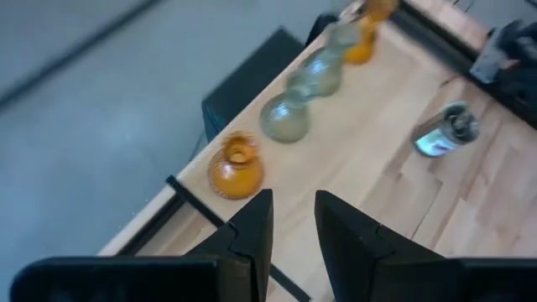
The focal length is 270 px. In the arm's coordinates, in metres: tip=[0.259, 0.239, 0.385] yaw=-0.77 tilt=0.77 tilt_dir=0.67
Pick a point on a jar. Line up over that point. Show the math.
Jar: pixel (239, 152)
Where the gripper would land: (251, 254)
Offset right in the image ≈ -0.026 m
Offset up in the image ≈ 0.134 m
Image right, in the arm's axes = (cos(yaw), sin(yaw)) = (cos(-0.77), sin(-0.77)) = (0.718, -0.696)
Image up, in the arm's axes = (-sin(yaw), cos(yaw)) = (0.696, 0.718)
Move = offset right · image right + offset up · image up = -0.026 · (0.718, -0.696) + 0.134 · (0.696, 0.718) = (0.075, 0.114) m
Target = tip + move = (0.259, 0.239) + (0.075, 0.114) = (0.334, 0.353) m
Distance to move = √(0.075² + 0.114²) = 0.136 m
Already lined up (within 0.02 m)? 0.136 ≥ 0.02, so no
